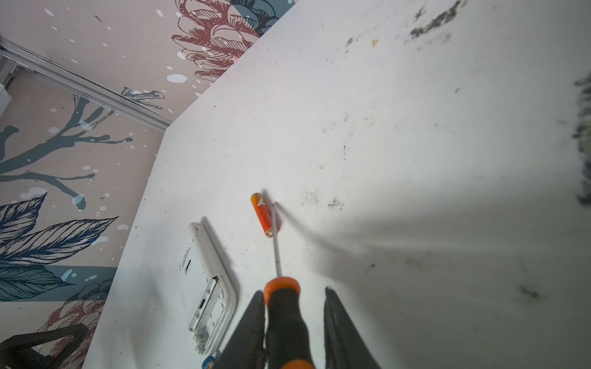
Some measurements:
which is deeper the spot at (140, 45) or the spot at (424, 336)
the spot at (140, 45)

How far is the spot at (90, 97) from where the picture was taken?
about 0.610 meters

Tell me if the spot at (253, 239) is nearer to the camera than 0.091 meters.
nope

